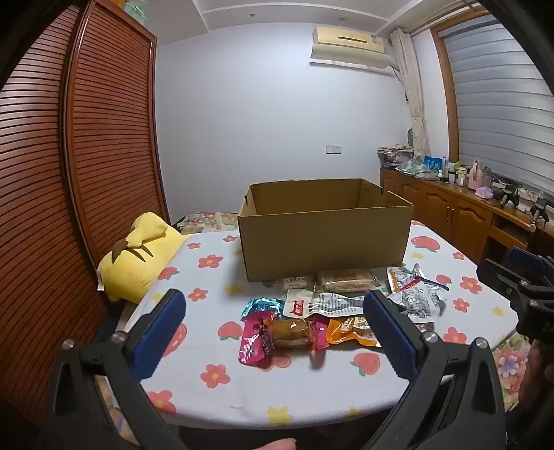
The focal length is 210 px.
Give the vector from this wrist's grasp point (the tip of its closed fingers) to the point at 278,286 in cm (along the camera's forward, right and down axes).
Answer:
(21.9, 0.7, 5.9)

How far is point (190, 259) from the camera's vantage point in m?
0.446

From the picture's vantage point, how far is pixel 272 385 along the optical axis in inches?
7.33

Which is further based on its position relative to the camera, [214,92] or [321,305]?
[214,92]

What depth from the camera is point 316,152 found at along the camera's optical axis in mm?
2096

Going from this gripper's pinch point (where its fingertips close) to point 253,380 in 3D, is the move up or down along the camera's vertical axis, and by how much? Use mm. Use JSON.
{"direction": "down", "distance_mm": 131}

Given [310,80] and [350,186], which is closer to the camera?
[350,186]

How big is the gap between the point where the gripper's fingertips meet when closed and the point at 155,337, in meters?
0.079

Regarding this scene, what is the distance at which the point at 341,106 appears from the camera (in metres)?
1.904

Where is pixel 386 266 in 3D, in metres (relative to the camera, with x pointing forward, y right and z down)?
(0.369, 0.216, 0.069)

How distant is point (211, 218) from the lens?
4.674 ft

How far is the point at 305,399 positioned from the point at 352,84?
2532 millimetres

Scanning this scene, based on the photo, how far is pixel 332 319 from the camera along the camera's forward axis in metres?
0.254

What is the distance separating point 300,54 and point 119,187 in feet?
6.915

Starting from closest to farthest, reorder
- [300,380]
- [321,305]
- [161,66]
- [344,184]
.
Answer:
1. [300,380]
2. [321,305]
3. [344,184]
4. [161,66]

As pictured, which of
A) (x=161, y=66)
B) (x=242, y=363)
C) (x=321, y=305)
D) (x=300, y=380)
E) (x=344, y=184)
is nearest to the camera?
(x=300, y=380)

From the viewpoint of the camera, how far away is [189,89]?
172.2cm

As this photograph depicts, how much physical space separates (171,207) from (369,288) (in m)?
2.341

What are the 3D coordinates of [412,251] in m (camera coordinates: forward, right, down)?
(0.404, 0.308, 0.046)

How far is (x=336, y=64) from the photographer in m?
1.710

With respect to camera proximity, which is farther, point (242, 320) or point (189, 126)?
point (189, 126)

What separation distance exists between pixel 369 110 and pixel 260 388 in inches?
99.67

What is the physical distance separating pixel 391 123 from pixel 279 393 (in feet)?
8.713

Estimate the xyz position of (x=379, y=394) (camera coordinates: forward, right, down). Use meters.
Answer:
(0.155, 0.110, 0.173)

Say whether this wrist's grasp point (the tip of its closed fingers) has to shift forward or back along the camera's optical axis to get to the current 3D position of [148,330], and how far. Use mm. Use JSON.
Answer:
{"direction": "back", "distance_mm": 64}

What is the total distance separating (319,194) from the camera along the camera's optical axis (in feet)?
1.774

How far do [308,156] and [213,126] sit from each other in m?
1.024
